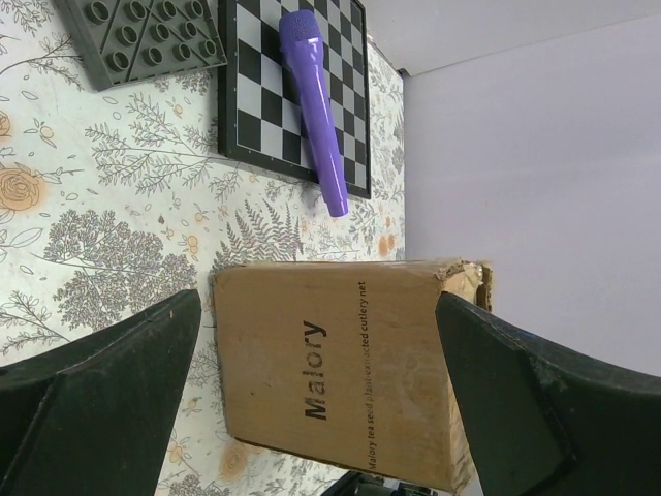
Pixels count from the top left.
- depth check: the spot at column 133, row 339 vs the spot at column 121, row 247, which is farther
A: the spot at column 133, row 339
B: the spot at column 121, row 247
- B
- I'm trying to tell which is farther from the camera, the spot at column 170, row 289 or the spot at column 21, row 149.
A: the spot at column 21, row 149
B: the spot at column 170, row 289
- B
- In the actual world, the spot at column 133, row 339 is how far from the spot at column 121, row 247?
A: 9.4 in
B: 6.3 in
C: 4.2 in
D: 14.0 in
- A
